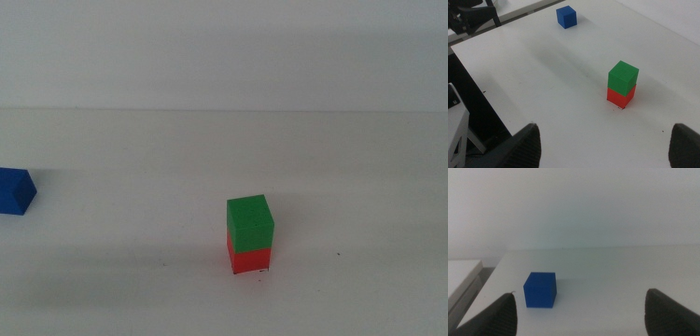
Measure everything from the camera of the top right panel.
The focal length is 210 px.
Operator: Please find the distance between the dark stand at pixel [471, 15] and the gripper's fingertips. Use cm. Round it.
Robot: 39 centimeters
